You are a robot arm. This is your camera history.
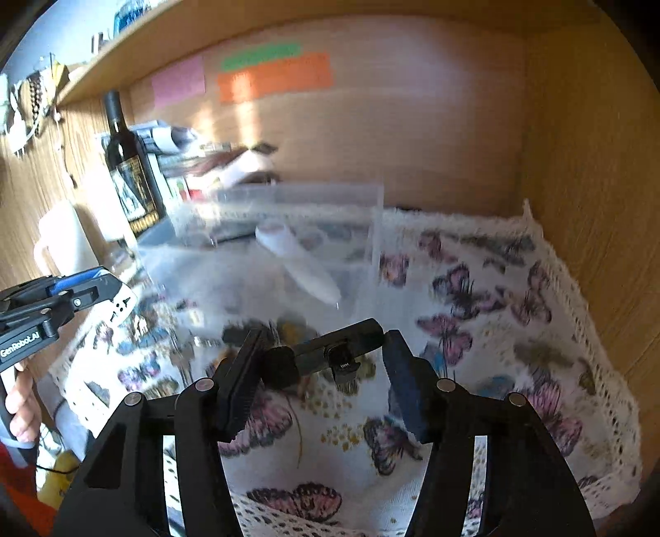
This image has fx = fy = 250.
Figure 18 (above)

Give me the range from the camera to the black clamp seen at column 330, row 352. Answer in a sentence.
From the viewpoint of this photo, the black clamp seen at column 330, row 352 is 112 mm away.

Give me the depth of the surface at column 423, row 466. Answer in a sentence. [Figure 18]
Judging by eye, the surface at column 423, row 466 is 117 mm from the camera.

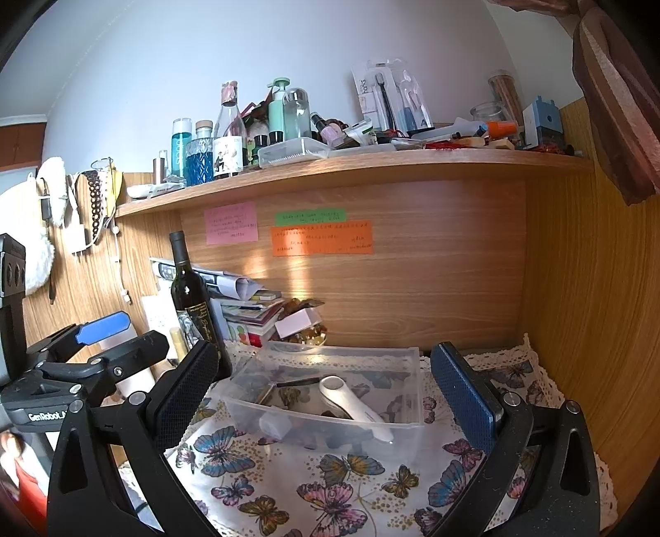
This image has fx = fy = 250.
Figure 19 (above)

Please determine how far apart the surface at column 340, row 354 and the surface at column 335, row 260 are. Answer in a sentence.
The real-world distance between the surface at column 340, row 354 and the surface at column 335, row 260 is approximately 183 mm.

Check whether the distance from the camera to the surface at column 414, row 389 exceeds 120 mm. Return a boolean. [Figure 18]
false

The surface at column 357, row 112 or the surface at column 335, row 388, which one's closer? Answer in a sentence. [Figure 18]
Comparing the surface at column 335, row 388 and the surface at column 357, row 112, the smaller distance from the camera belongs to the surface at column 335, row 388.

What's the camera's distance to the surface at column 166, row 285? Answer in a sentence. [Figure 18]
The z-distance from the camera to the surface at column 166, row 285 is 249 mm.

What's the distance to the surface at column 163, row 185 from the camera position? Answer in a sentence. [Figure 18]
The surface at column 163, row 185 lies at roughly 344 mm from the camera.

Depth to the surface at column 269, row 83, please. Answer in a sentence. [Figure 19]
Seen from the camera, the surface at column 269, row 83 lies at a depth of 377 mm.

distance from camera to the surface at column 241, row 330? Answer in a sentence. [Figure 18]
The distance from the camera to the surface at column 241, row 330 is 220 mm.

